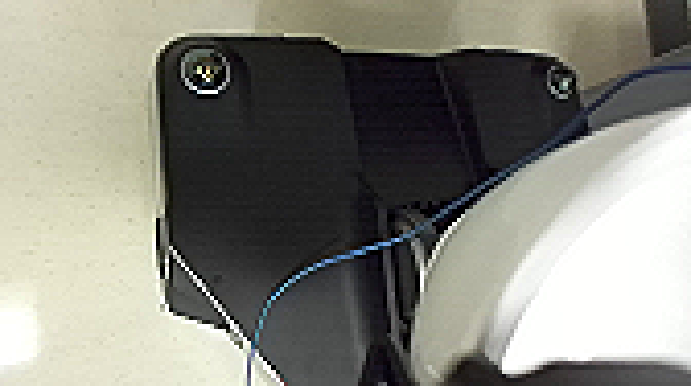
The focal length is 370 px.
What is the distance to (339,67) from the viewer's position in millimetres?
483

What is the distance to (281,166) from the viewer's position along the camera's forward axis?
434 millimetres

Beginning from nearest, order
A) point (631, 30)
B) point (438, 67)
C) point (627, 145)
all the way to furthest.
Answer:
point (627, 145), point (438, 67), point (631, 30)

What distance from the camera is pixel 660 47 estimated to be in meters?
1.063

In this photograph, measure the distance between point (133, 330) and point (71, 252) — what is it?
167 mm

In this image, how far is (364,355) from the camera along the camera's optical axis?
403mm

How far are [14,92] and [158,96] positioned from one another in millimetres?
417

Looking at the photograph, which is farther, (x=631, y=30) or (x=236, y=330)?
(x=631, y=30)

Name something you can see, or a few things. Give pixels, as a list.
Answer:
- white bowl (577, 268)

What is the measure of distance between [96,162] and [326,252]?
1.594 feet

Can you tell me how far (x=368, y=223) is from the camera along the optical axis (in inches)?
16.45

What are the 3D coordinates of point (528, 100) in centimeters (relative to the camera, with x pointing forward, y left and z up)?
(58.9, -28.9, 14.7)

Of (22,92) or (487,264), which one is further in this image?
(22,92)

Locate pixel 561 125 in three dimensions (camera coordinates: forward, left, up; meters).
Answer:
(0.598, -0.347, 0.109)

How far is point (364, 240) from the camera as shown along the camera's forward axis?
1.382 ft

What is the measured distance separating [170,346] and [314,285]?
0.403m

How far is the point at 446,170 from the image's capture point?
1.776 feet

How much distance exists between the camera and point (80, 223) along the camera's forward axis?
63.2 centimetres
